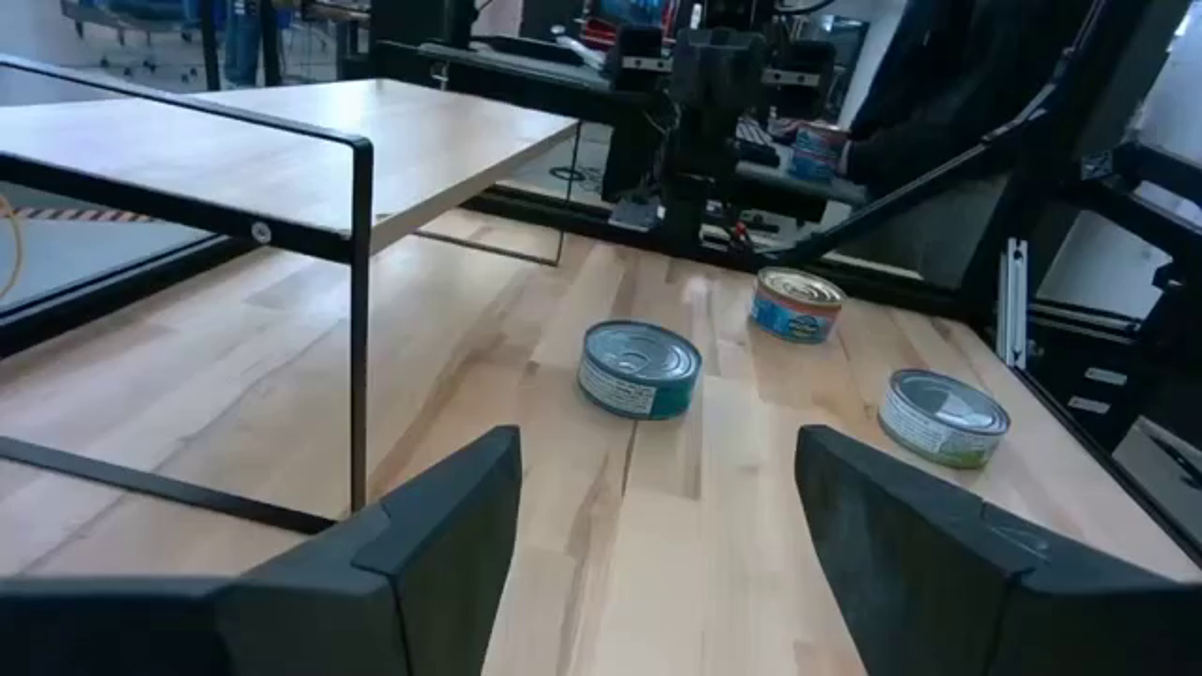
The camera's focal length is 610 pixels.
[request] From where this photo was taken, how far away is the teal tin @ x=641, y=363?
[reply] 41.7 cm.
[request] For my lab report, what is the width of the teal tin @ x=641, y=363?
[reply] Looks like 8.1 cm.
